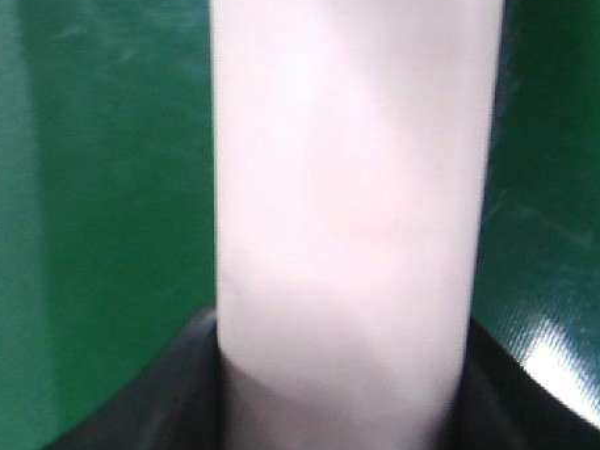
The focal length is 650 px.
Need depth of the spot at pixel [41, 151] from the camera. Answer in centimetres. Number only.
Answer: 17.0
what depth is the spot at pixel [227, 61] at
Answer in centimetres. Number only.
Answer: 8.9
Tell me the distance from the viewpoint to the spot at pixel [355, 28]. Answer in centimetres. Number only.
Answer: 7.7
Estimate the camera's range to the spot at pixel [529, 438]. Answer in centimetres. Number only.
Answer: 7.6
